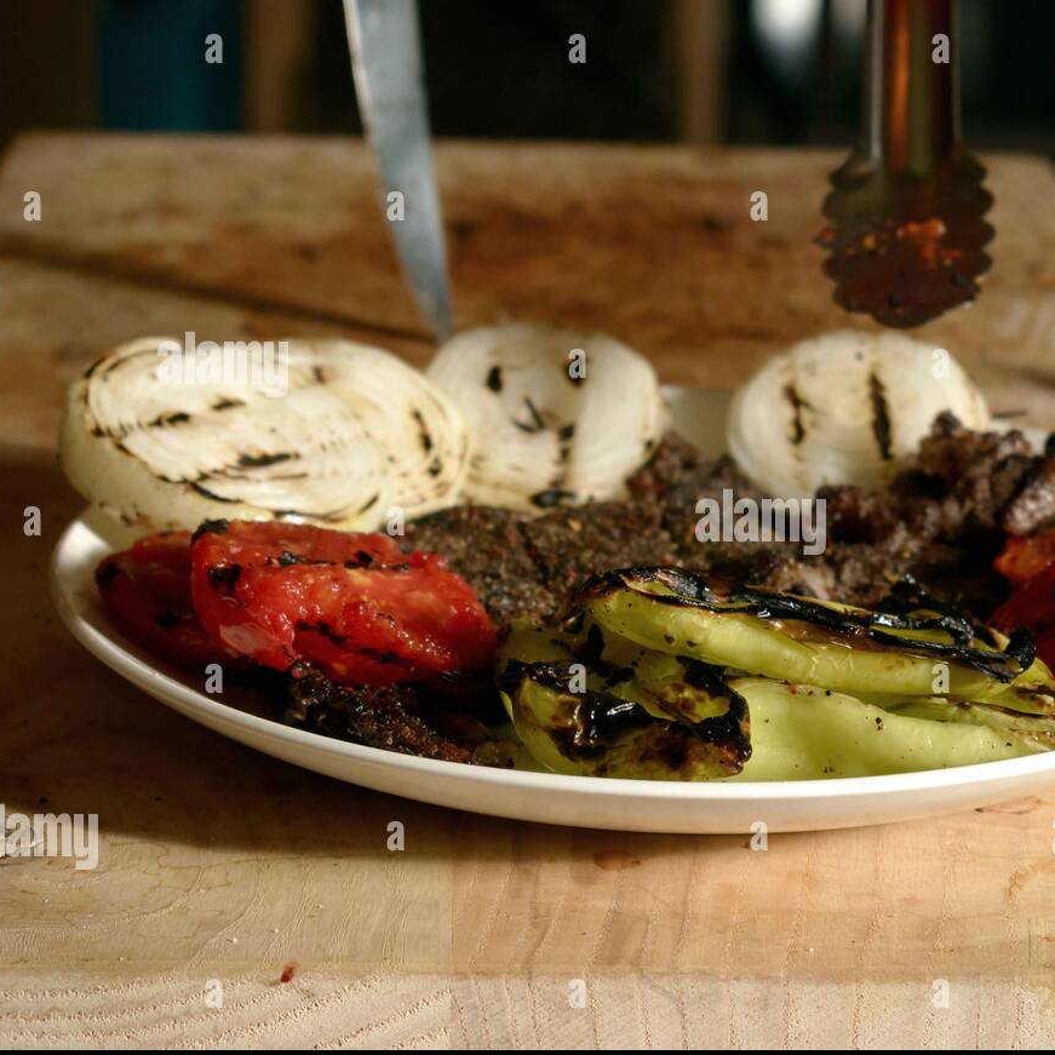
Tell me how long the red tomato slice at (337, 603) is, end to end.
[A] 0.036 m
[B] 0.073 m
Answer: B
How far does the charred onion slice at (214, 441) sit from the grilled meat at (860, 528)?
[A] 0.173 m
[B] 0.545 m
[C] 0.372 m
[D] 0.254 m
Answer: A
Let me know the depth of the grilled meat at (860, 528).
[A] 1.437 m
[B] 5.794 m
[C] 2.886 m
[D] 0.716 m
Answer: D
